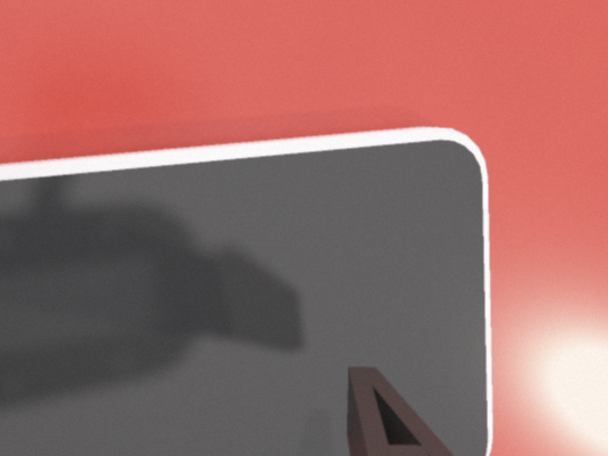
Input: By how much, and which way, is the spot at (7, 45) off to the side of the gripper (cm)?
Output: 2.7 centimeters to the left
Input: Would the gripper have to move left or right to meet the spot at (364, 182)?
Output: right
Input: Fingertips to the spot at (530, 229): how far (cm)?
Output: 8.2 centimeters
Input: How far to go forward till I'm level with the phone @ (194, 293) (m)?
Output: 0.014 meters
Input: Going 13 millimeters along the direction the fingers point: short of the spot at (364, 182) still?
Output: yes
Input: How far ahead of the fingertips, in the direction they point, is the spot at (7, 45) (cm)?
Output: 2.3 centimeters
